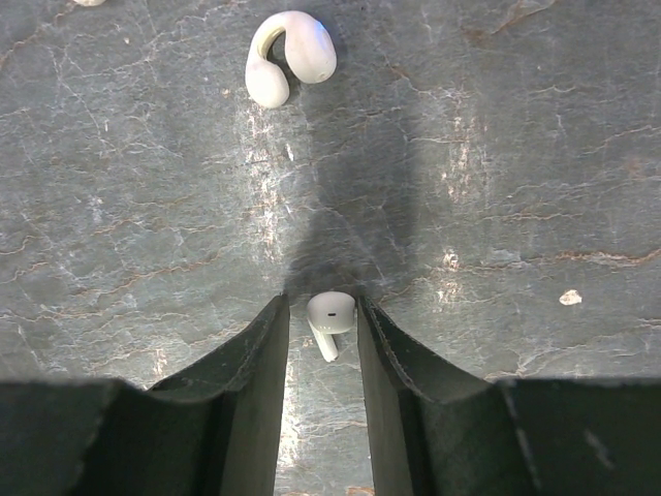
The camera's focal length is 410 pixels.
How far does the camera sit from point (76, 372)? 184 mm
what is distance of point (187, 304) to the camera 161 mm
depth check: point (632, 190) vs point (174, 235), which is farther point (174, 235)
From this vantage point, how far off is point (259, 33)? 115 mm
